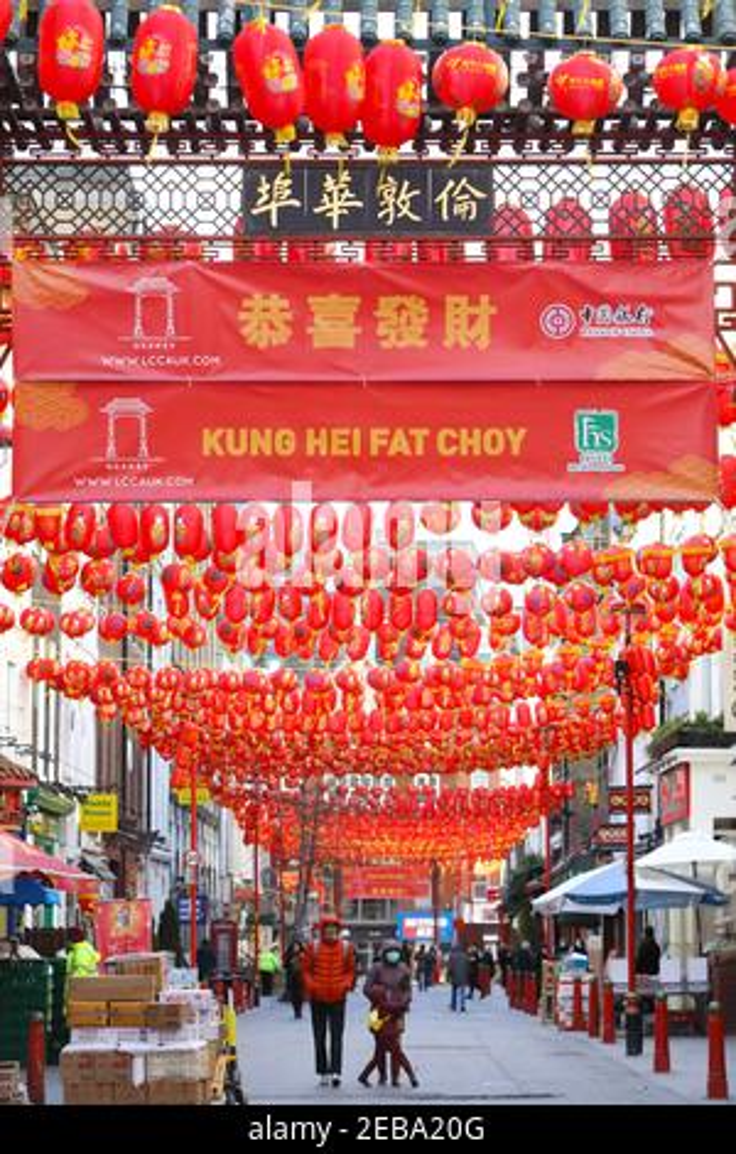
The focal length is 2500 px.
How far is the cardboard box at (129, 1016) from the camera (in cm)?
2145.3
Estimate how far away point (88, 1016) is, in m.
21.531
